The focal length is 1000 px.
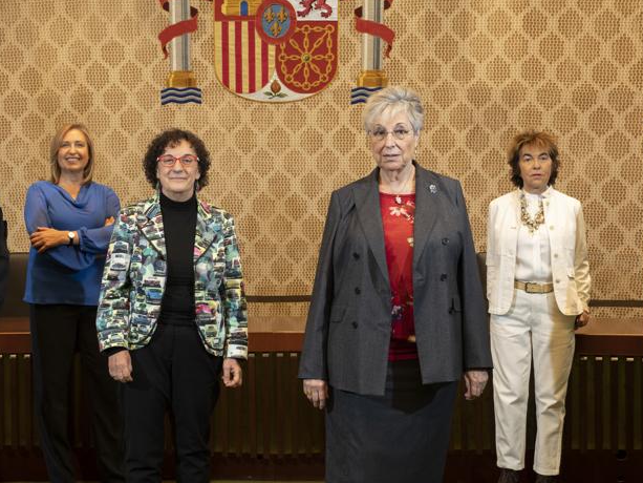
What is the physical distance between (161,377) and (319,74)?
110 inches

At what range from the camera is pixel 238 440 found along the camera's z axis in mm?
4767

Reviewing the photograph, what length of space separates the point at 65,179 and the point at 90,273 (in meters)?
0.47

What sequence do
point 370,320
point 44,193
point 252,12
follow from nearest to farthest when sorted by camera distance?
point 370,320 < point 44,193 < point 252,12

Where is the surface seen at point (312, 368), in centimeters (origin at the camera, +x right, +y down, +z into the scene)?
(-3, 39, 312)

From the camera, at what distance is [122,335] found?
3267mm

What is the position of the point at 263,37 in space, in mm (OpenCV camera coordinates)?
(-326, -1145, 5624)

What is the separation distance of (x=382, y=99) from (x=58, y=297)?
6.34ft

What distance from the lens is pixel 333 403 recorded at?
3.17 m

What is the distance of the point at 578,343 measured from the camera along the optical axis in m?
4.67

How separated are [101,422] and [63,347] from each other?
0.38 meters

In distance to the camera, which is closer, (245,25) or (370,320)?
(370,320)

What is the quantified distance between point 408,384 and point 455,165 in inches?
112

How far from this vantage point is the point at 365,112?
10.2 feet

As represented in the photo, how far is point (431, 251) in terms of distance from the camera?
120 inches

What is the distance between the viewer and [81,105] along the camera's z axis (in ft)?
18.7

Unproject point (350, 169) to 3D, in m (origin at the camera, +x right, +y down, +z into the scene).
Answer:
(0.17, -0.41, 5.77)

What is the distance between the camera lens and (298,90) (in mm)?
5697

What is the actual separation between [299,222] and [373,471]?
282 cm

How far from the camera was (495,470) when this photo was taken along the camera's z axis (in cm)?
478

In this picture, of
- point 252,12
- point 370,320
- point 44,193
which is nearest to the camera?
point 370,320

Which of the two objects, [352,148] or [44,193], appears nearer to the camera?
[44,193]
